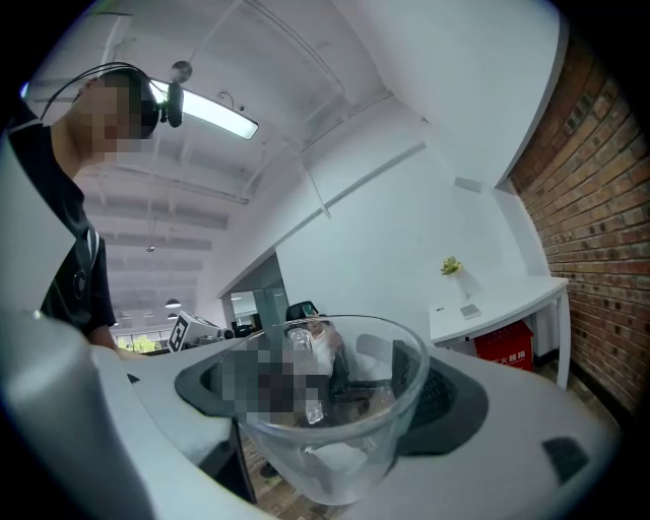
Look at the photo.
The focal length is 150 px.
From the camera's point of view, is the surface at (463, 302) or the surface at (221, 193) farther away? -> the surface at (221, 193)
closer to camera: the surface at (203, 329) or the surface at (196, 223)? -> the surface at (203, 329)
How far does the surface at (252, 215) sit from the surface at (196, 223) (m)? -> 1.54 m
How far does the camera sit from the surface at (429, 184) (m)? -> 1.09 m
